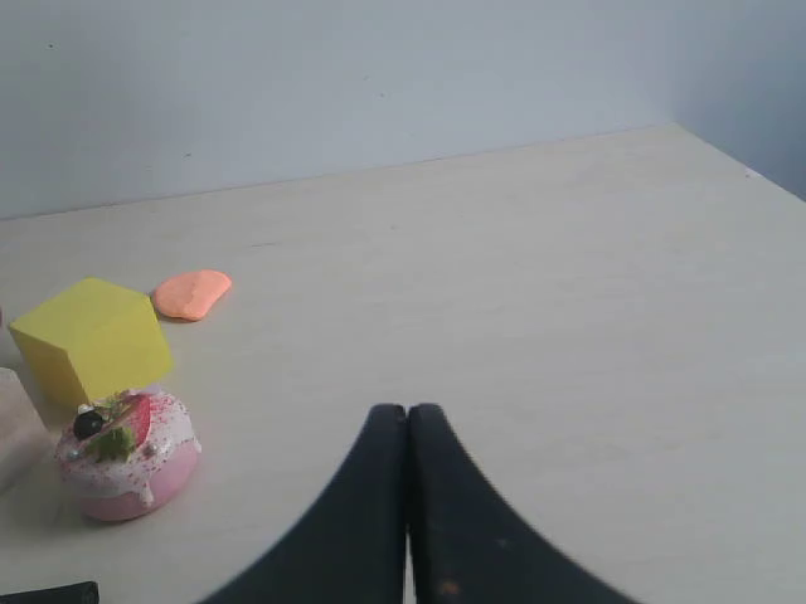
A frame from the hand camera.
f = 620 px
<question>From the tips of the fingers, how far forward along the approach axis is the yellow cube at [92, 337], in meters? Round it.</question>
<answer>Around 0.24 meters forward.</answer>
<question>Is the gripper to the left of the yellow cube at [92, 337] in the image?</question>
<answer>No.</answer>
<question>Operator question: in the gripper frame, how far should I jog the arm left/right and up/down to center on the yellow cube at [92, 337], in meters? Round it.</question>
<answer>It's 0.18 meters left and 0.09 meters down.</answer>
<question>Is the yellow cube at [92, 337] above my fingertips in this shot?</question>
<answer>Yes.</answer>
